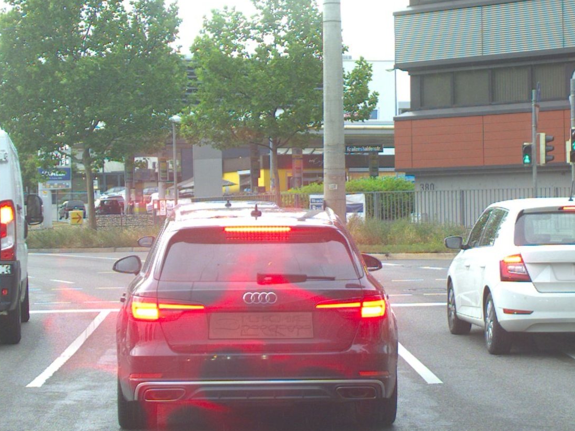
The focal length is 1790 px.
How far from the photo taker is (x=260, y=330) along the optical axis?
10.6m

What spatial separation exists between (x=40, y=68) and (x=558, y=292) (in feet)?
149

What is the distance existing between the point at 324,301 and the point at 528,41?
5465 cm

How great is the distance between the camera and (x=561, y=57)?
2498 inches

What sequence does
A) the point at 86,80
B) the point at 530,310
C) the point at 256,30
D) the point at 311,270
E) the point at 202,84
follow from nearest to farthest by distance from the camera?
1. the point at 311,270
2. the point at 530,310
3. the point at 256,30
4. the point at 86,80
5. the point at 202,84

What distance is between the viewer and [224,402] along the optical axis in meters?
10.6

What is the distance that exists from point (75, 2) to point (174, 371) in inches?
1958

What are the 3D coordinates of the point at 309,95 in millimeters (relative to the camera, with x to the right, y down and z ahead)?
(630, -3500, 52500)

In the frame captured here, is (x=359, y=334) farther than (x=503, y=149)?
No

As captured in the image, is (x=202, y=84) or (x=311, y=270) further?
(x=202, y=84)

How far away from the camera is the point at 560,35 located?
6337cm

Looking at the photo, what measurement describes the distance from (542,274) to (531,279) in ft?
0.42

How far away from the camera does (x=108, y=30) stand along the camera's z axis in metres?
61.0

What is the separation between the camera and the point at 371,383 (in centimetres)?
1065

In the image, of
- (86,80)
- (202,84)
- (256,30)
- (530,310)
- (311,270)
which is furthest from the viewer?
(202,84)

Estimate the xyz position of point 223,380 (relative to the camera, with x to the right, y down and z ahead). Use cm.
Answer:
(-38, 97, 1062)

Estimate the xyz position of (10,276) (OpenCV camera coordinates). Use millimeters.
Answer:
(-2753, 603, 17790)

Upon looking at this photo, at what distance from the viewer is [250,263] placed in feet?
35.1

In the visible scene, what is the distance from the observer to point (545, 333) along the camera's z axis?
1631 cm

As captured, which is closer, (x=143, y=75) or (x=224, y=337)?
(x=224, y=337)

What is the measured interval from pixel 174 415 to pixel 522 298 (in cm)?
565

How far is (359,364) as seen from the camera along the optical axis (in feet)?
34.9

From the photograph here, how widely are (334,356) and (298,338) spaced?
243 millimetres
